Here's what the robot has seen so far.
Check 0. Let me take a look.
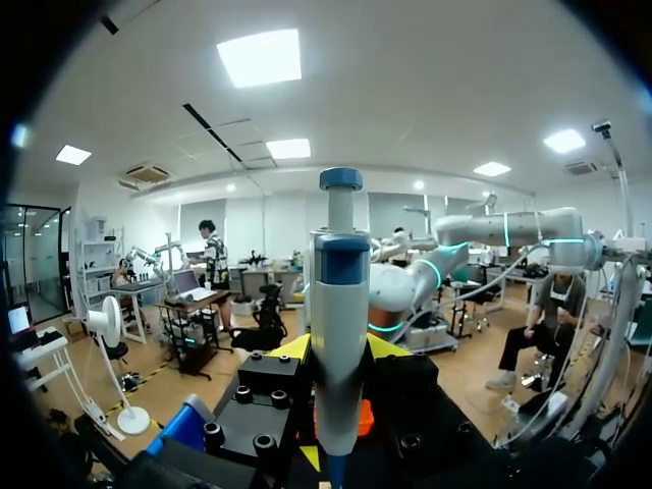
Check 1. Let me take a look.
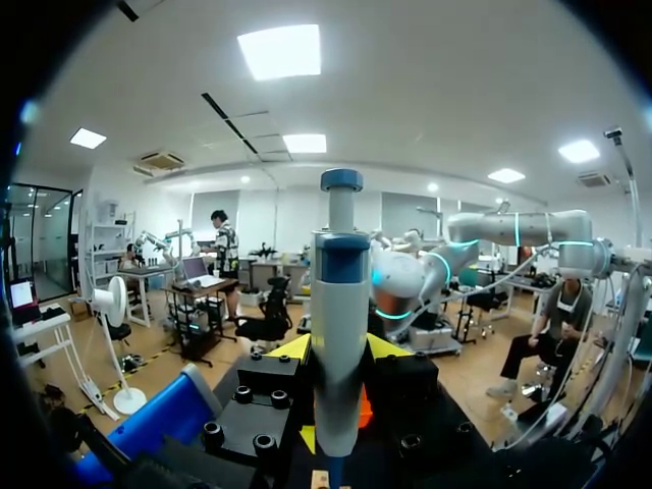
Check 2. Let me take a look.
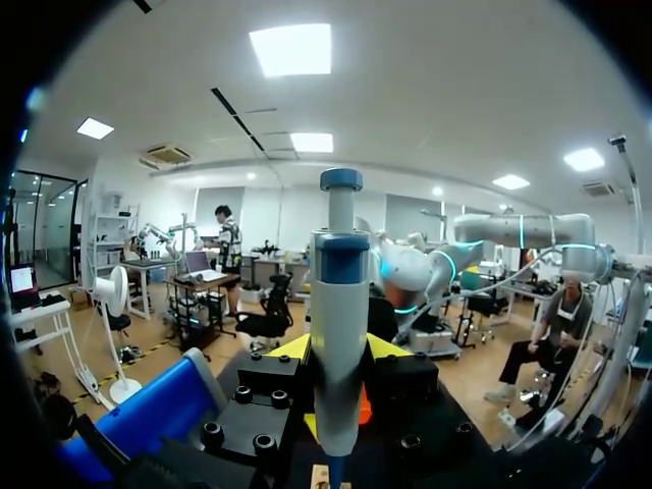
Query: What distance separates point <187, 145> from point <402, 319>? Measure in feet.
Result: 12.4 feet
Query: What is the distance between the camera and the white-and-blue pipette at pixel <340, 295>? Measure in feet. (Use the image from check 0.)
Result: 0.3 feet
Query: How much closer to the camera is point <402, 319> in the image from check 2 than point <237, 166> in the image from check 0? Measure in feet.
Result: 9.4 feet
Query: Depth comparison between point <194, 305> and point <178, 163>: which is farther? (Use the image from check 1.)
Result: point <178, 163>
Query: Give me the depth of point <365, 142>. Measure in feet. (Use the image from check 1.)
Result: 9.2 feet
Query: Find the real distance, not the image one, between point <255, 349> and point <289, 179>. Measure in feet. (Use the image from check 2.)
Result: 12.4 feet
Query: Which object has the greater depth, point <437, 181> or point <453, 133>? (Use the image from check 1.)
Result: point <437, 181>
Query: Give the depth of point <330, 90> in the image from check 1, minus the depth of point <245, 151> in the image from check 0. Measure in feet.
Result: -3.6 feet
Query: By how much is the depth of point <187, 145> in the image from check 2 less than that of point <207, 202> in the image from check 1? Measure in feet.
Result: 8.4 feet
